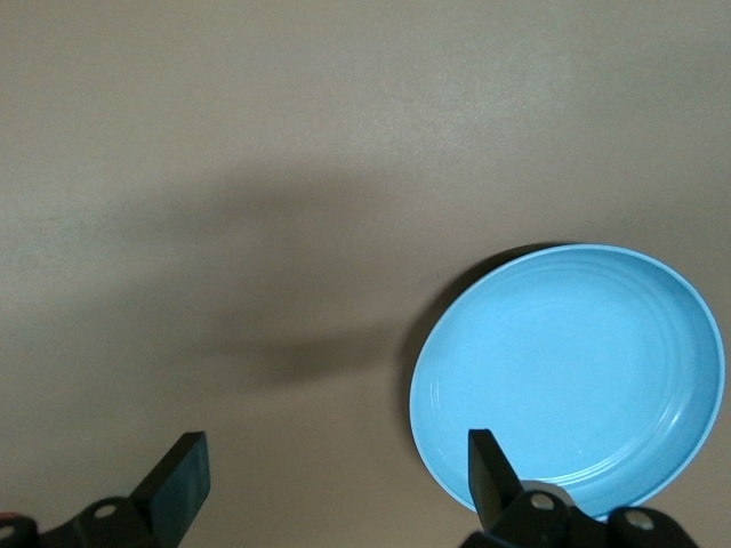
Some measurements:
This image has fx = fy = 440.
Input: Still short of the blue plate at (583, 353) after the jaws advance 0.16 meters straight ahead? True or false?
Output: False.
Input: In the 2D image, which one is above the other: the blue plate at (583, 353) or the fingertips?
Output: The blue plate at (583, 353).
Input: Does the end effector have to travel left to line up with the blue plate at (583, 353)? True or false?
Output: False.
